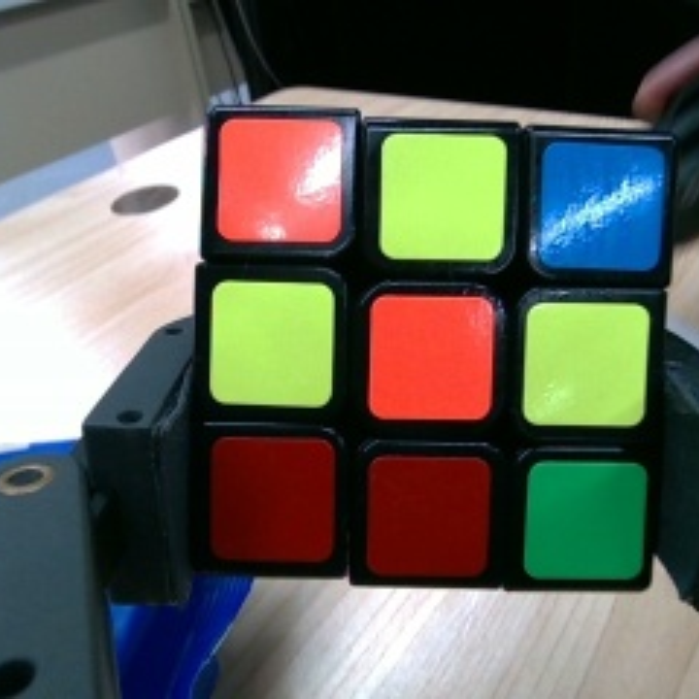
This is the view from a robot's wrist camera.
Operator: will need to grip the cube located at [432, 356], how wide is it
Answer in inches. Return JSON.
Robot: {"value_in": 2.3}
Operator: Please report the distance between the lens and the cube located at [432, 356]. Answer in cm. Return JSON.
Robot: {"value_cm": 7.9}
